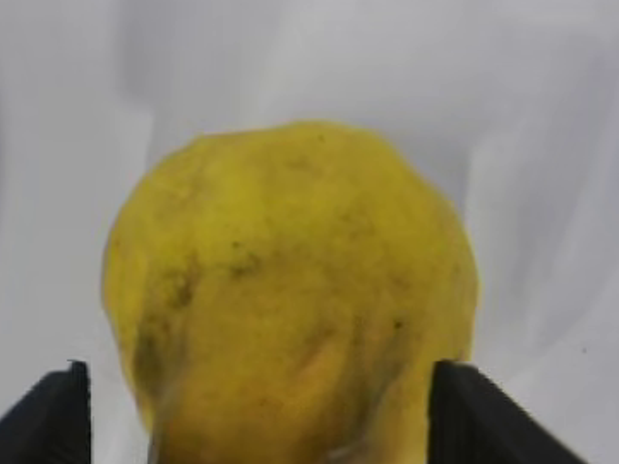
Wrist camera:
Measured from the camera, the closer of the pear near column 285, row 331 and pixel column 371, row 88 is the pear near column 285, row 331.
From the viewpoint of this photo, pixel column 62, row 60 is 7.5 in away.
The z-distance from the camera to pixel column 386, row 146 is 6.3 in.
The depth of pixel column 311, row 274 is 4.9 in.
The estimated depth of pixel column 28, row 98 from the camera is 7.5 in.
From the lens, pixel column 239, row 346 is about 4.5 in away.
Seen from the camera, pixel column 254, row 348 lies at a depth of 4.5 in.
